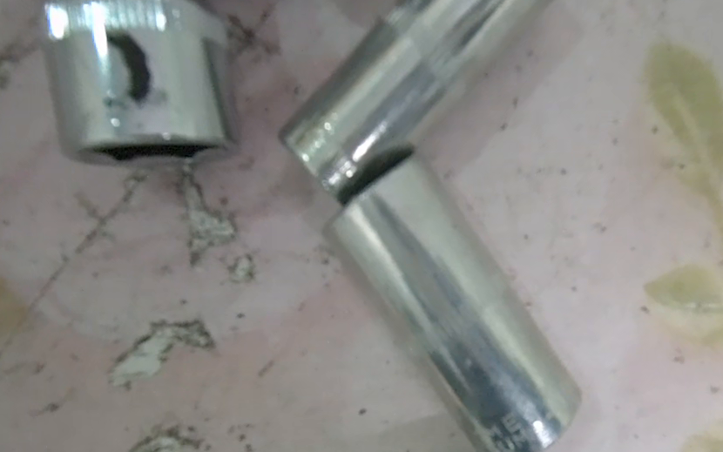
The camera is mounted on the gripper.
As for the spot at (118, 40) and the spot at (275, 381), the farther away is the spot at (275, 381).
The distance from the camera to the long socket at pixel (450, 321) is 9 centimeters.
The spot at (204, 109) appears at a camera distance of 9 centimeters.
